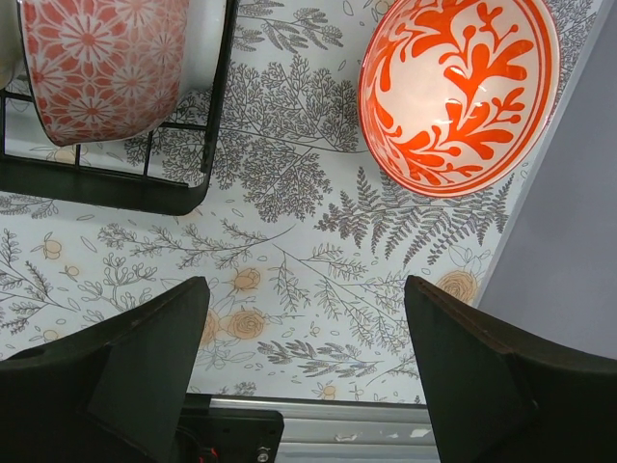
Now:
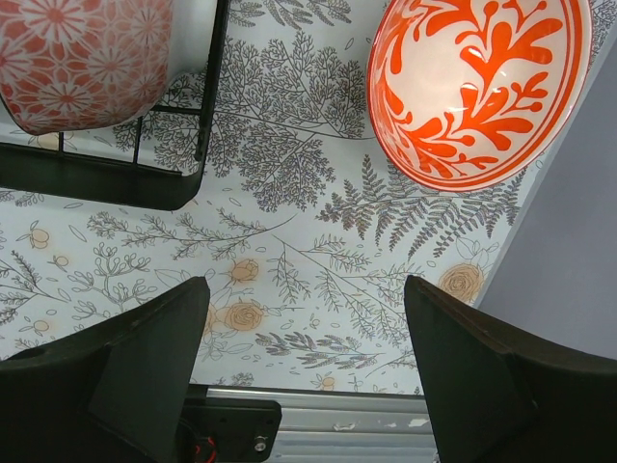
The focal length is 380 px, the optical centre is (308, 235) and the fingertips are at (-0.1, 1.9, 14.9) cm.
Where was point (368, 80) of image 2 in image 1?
[359, 97]
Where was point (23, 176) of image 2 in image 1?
[42, 184]
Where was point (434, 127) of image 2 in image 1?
[422, 140]
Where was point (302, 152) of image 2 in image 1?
[300, 165]
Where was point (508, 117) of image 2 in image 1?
[490, 129]
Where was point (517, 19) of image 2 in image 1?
[493, 41]
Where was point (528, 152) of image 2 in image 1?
[510, 160]
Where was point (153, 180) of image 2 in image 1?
[161, 190]
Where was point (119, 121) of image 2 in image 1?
[135, 132]
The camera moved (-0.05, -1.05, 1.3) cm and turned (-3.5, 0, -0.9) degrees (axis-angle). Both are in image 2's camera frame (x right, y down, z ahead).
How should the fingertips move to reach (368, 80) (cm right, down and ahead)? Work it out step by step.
Same point in image 1: (359, 97)
Lens distortion: small
With the camera's turn undone = (359, 97) rotated by (3.5, 0, 0.9) degrees = (363, 71)
Parallax in y = 71 − 80 = -9 px, too small to triangulate
Estimated depth ≈ 17.0 cm
Right of the camera = (x − centre x) × depth / focal length = (368 − 308) × 17.0 / 380 = 2.7 cm
Down from the camera = (y − centre y) × depth / focal length = (80 − 235) × 17.0 / 380 = -6.9 cm
From the fingertips = (right, down, depth) − fingertips = (2.7, -6.9, 17.0) − (-0.1, 1.9, 14.9) = (2.8, -8.8, 2.1) cm
Between the fingers? no
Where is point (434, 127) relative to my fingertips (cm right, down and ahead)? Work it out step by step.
Same point in image 1: (422, 140)
Lens distortion: small, but the point shifts too little to triangulate reliably
Estimated depth ≈ 22.8 cm
Right of the camera = (x − centre x) × depth / focal length = (434 − 308) × 22.8 / 380 = 7.6 cm
Down from the camera = (y − centre y) × depth / focal length = (127 − 235) × 22.8 / 380 = -6.5 cm
From the fingertips = (right, down, depth) − fingertips = (7.6, -6.5, 22.8) − (-0.1, 1.9, 14.9) = (7.7, -8.4, 7.9) cm
Between the fingers? no
